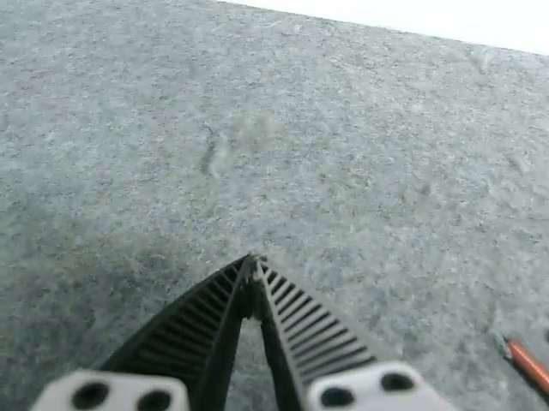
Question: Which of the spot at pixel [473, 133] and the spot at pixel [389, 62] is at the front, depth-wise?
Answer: The spot at pixel [473, 133].

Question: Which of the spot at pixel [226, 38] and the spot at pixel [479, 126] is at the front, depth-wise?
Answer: The spot at pixel [479, 126].

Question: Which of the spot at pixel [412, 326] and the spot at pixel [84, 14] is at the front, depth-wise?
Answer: The spot at pixel [412, 326].

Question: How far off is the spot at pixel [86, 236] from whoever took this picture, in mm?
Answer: 222 mm.

